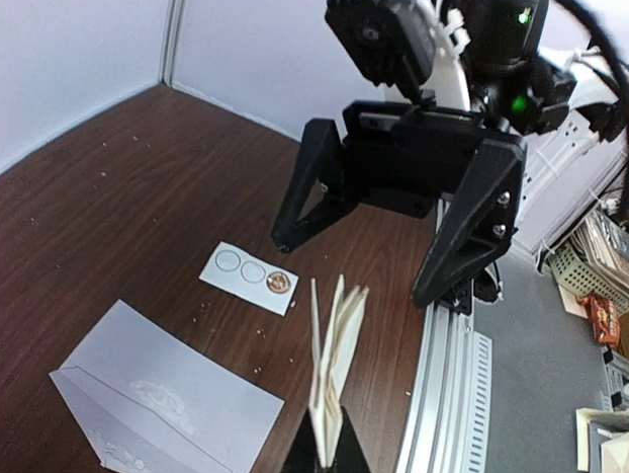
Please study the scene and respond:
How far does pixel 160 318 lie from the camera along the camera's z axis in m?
0.350

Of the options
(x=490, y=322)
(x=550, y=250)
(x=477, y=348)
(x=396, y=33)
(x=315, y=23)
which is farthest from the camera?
(x=550, y=250)

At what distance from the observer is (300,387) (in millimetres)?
350

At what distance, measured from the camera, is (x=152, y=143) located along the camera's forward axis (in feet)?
1.799

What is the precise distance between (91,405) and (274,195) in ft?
1.323

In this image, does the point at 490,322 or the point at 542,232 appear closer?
the point at 490,322

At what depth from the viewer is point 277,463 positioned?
284 millimetres

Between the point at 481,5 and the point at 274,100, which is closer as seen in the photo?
the point at 481,5

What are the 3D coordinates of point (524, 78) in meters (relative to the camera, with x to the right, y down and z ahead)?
(0.147, -0.112, 0.191)

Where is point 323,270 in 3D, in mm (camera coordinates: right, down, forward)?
(12, 48, 475)

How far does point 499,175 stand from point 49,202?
0.536 meters

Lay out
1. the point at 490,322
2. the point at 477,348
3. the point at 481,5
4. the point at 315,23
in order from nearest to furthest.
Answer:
1. the point at 481,5
2. the point at 477,348
3. the point at 490,322
4. the point at 315,23

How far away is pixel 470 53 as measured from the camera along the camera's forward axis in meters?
0.176

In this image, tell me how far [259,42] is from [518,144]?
2.178 feet

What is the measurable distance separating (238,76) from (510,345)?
0.774m

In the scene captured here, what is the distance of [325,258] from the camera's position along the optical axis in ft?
1.617

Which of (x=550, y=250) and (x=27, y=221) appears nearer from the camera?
(x=27, y=221)

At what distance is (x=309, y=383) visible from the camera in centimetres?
35.6

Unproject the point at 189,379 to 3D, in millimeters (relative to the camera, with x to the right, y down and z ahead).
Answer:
(-130, 146, 316)

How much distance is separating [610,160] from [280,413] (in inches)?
30.03

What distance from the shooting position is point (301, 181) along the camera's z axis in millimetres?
183

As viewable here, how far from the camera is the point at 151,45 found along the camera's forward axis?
0.642m

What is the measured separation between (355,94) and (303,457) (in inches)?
26.87
